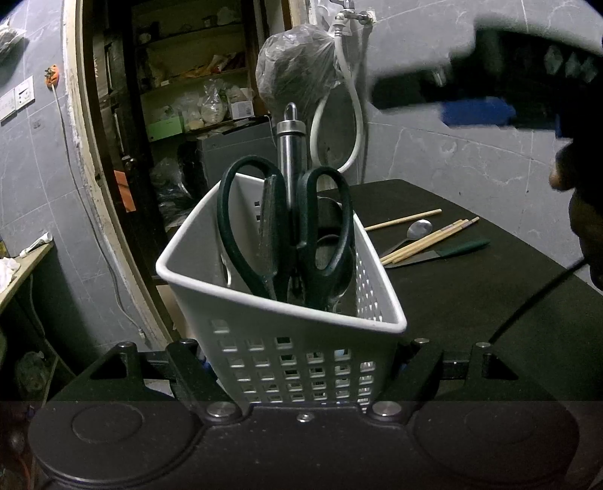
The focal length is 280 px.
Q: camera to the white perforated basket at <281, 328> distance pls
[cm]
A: Around 8.8 centimeters.
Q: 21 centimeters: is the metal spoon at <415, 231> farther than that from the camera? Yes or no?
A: Yes.
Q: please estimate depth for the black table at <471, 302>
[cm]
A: Around 29.3 centimeters.
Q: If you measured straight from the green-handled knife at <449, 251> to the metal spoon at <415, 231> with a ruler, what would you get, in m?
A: Around 0.069 meters.
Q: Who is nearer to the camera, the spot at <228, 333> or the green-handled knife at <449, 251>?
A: The spot at <228, 333>.
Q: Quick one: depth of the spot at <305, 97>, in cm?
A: Around 65.1 centimeters.
